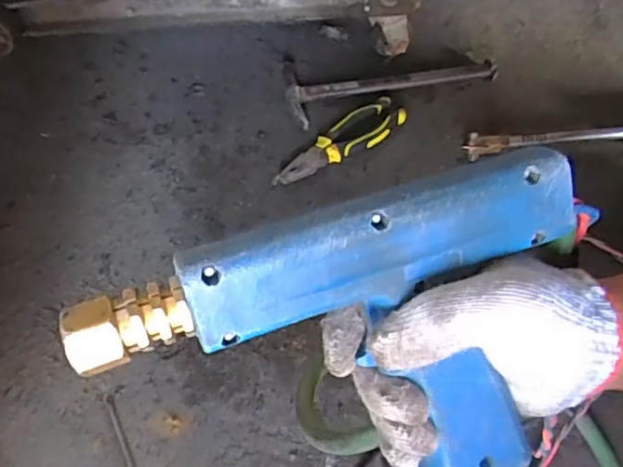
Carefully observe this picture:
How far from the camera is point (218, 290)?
219mm

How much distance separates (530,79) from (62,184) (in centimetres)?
66.0

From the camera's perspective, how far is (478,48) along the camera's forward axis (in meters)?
0.886

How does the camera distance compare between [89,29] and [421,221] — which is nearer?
[421,221]

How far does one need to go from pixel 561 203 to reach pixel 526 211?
1.7cm

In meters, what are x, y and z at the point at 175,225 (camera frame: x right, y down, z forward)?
(-0.170, -0.010, 0.726)

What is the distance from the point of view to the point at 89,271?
2.263ft

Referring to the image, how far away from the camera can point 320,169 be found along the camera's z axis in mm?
760

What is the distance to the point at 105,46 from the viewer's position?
2.958 feet

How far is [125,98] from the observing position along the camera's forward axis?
2.776 feet

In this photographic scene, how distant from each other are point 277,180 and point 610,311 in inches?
21.08

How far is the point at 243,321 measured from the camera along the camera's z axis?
22.4cm

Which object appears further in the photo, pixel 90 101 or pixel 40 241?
pixel 90 101

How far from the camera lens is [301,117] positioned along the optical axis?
0.799 metres

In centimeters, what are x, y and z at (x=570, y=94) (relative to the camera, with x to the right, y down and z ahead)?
(36.6, -19.6, 82.8)

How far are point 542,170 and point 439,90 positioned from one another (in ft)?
2.018

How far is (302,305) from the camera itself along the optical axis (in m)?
0.230

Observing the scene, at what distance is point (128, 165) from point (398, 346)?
2.034 ft

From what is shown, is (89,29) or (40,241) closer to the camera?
(40,241)

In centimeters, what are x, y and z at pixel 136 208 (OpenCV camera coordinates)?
(-22.0, -3.1, 73.3)

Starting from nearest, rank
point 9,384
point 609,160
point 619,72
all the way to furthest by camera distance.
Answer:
point 9,384
point 609,160
point 619,72

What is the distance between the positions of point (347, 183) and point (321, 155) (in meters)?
0.050

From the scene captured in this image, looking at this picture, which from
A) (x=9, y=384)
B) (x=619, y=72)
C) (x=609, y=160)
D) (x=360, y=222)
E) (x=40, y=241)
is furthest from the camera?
(x=619, y=72)
